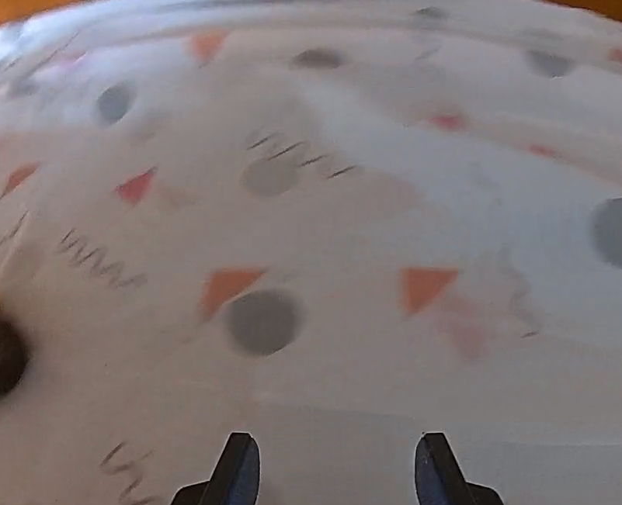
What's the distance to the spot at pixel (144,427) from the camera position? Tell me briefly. The estimated depth of the spot at pixel (144,427) from the camera is 169mm.
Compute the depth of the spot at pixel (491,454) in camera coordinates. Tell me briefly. The z-distance from the camera to the spot at pixel (491,454) is 149mm.
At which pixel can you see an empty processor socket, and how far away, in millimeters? This photo doesn't show any empty processor socket.
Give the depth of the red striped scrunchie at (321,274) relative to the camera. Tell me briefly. I can't tell, because I don't see any red striped scrunchie.
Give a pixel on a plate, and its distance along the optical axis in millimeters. This image doesn't seem to have a plate in it.
